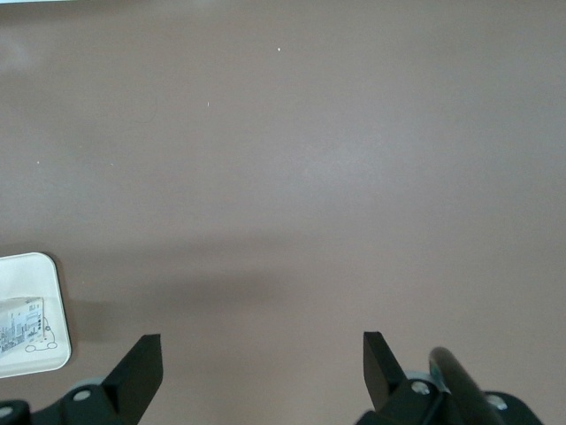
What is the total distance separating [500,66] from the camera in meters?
0.586

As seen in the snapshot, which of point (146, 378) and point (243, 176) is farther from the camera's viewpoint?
point (243, 176)

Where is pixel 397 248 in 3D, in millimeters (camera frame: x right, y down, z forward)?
(200, 61, 610)

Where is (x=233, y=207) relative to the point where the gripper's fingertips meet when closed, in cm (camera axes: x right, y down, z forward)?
(-8.1, -7.1, 44.7)

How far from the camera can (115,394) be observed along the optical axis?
0.367 feet

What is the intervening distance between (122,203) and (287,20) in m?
0.434

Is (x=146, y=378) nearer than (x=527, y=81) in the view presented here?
Yes

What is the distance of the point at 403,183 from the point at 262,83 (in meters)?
0.304

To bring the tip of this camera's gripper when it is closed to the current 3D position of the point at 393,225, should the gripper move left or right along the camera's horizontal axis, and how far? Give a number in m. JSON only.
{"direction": "right", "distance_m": 0.204}

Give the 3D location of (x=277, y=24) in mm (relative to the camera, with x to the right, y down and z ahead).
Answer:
(-14, -328, 588)

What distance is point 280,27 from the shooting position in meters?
0.589

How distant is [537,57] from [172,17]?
634 mm

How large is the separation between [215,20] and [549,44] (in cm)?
57.6

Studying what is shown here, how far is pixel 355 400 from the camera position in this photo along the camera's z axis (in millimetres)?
631

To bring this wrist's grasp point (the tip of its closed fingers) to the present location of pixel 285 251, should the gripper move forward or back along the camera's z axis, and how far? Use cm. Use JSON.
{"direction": "forward", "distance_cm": 45.0}

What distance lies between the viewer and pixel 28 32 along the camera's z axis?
0.597 metres

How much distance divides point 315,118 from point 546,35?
41.8cm

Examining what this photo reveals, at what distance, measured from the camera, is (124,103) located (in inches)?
23.72

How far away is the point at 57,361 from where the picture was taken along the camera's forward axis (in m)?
0.626

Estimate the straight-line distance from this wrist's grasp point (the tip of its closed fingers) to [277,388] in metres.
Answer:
0.537

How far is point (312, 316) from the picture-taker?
621 mm

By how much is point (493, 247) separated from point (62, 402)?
0.669 metres

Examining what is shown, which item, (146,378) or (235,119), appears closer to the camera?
(146,378)

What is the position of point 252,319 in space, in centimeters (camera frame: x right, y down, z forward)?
(-6.0, 19.2, 62.3)

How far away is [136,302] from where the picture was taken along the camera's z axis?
62.5 centimetres
